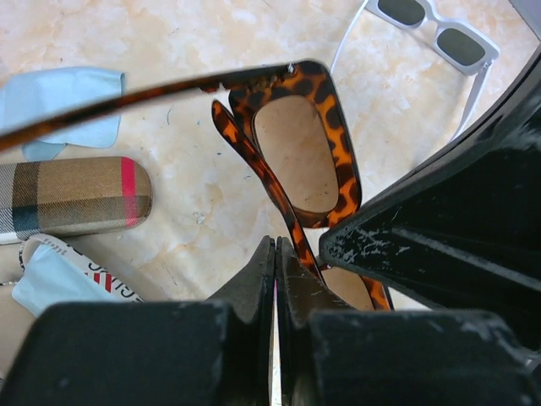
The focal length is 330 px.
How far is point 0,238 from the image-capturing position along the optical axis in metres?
0.237

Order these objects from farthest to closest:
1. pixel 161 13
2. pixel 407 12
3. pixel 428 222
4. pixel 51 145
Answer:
pixel 407 12 > pixel 161 13 > pixel 51 145 > pixel 428 222

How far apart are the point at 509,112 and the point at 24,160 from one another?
13.26 inches

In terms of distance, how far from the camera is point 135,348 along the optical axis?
0.031m

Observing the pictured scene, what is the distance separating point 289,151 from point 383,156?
23.6cm

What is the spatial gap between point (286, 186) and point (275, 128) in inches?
0.97

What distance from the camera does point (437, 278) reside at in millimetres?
111

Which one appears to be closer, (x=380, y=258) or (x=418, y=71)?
(x=380, y=258)

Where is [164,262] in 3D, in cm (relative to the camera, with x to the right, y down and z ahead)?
(-9.6, 5.1, 28.7)

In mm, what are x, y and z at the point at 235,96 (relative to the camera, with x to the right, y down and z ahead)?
(-15, -40, 122)

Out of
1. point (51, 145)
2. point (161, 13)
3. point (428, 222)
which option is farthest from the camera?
point (161, 13)

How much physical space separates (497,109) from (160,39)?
1.028 feet

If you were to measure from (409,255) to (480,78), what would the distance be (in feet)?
1.103

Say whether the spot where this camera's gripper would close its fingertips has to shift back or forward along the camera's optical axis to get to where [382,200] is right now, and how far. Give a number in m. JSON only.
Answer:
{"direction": "back", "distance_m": 0.035}

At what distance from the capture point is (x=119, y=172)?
0.856 feet

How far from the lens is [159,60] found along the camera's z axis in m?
0.314

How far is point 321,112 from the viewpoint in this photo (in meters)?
0.118

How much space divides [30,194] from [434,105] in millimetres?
387

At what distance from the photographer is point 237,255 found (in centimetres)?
29.8

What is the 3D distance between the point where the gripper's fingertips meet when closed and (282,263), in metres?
0.039

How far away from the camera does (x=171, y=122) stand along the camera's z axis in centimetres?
30.7

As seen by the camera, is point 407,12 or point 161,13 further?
point 407,12

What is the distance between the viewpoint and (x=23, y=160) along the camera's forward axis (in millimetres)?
279

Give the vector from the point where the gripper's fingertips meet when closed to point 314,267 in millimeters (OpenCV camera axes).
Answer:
(16, 9, -6)

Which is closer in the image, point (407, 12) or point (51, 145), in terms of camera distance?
point (51, 145)

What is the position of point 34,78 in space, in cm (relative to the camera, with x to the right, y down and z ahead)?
(-20.6, -10.7, 28.0)

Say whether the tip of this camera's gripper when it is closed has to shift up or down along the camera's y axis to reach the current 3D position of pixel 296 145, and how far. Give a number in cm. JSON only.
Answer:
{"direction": "up", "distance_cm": 4.2}
